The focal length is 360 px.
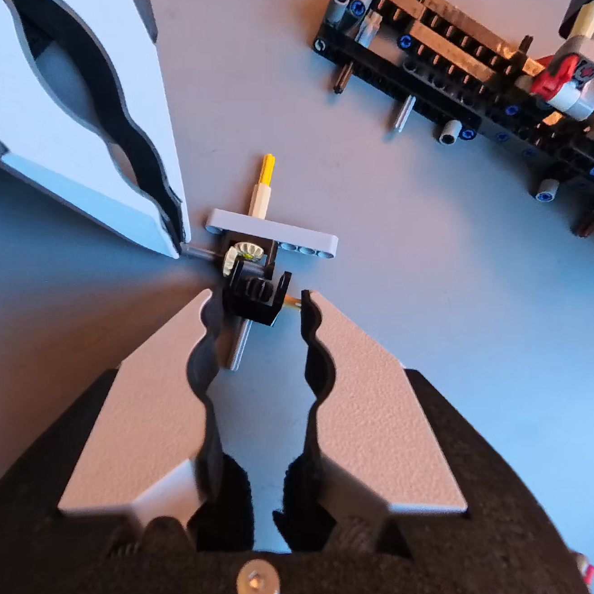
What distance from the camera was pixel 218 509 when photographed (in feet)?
0.450

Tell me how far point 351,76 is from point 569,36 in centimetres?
8.1

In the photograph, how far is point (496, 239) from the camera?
19.0cm

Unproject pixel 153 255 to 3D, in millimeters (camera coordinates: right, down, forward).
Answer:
(-61, -17, 149)

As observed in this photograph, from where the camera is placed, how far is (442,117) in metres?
0.188

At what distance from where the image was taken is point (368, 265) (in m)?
0.172

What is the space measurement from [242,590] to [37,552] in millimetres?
33

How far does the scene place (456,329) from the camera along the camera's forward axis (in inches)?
6.98

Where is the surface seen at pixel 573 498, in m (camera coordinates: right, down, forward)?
(0.130, 0.097, 0.177)

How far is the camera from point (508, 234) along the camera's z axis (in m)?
0.192

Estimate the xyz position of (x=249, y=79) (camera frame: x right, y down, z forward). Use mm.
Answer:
(-24, -96, 173)

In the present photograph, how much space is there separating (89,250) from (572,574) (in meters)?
0.166

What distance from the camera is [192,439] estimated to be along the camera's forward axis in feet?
0.231

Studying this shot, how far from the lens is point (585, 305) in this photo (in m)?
0.196

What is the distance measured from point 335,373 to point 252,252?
0.246 ft

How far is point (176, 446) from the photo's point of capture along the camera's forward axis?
6.9 centimetres
